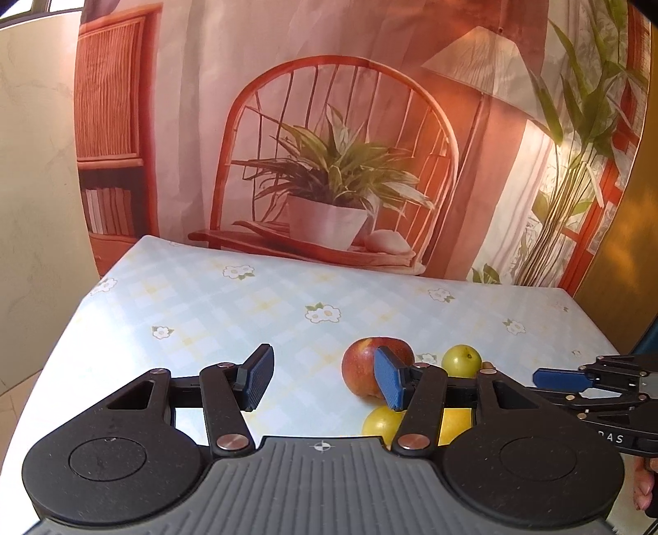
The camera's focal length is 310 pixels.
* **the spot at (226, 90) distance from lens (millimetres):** 400
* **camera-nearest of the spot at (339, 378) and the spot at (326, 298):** spot at (339, 378)
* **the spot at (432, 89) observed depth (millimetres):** 397
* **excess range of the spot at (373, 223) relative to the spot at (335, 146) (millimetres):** 75
